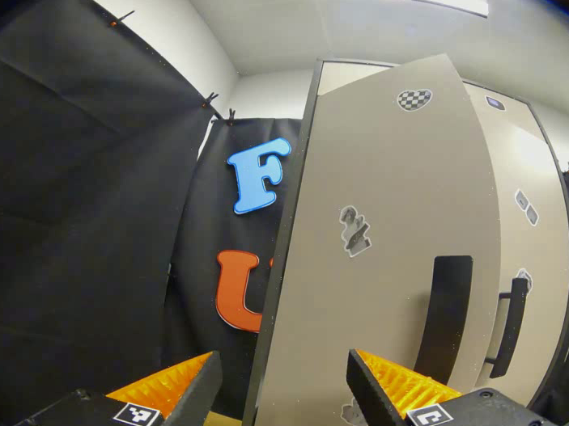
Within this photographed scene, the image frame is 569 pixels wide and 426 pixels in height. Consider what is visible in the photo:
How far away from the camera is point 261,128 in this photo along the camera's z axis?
1.075m

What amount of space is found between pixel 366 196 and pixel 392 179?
3.9 cm

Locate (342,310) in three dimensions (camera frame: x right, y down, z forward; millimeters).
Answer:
(64, 119, 258)

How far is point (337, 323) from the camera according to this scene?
254 mm

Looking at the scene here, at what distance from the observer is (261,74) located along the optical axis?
1824mm

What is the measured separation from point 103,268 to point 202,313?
37.1 cm

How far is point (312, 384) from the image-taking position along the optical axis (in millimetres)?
237

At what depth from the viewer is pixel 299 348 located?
10.55 inches

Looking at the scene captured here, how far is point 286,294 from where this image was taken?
0.312 meters

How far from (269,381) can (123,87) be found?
3.067 feet

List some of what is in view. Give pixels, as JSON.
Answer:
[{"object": "dark handle", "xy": [449, 318]}]

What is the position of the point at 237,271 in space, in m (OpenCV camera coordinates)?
(-0.157, 0.217, 0.825)

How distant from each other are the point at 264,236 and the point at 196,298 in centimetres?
33.7

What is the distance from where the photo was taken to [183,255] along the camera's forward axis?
83.6 cm

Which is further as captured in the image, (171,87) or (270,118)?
(270,118)

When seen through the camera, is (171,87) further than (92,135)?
Yes

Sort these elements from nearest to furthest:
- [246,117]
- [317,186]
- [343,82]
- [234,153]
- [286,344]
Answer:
[286,344] → [317,186] → [343,82] → [234,153] → [246,117]

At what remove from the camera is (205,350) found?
2.387 feet
